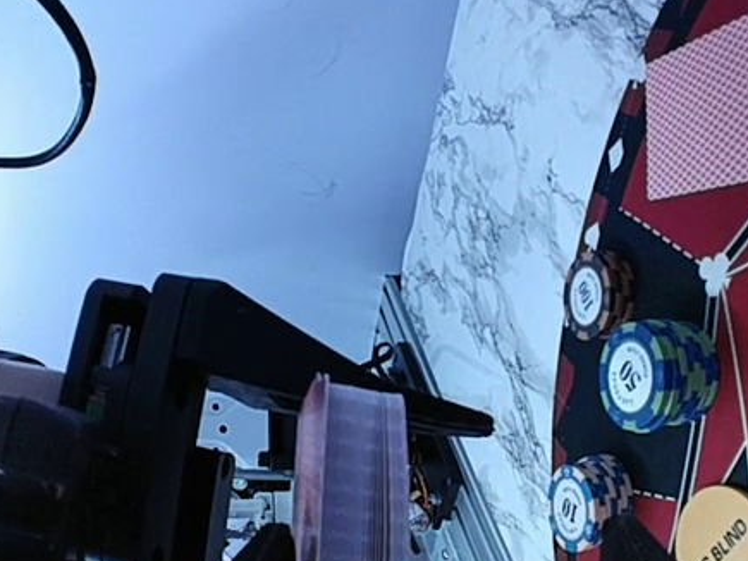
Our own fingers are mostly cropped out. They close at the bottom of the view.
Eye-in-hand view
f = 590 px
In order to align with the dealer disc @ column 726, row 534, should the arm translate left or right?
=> right
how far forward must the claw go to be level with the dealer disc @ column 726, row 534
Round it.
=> 5 centimetres
